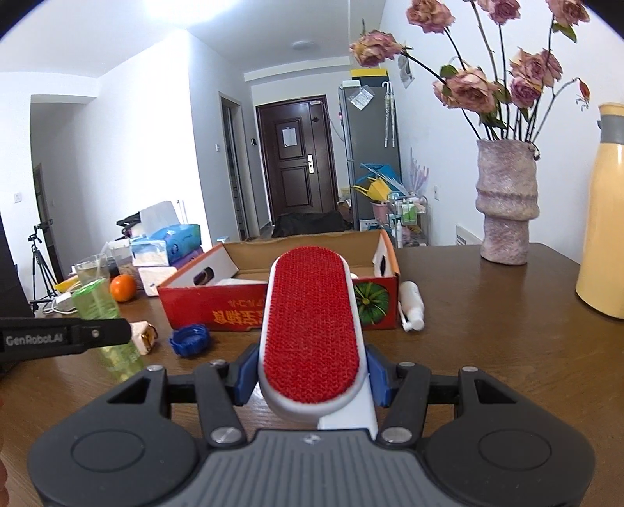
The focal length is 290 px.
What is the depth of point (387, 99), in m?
2.466
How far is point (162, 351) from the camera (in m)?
0.344
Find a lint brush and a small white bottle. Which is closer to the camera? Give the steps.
Lint brush: at (312, 324), depth ~ 13.6 cm
Small white bottle: at (412, 302), depth ~ 34.5 cm
Comparison: 13.6 < 34.5
Closer: lint brush
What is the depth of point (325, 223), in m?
1.735
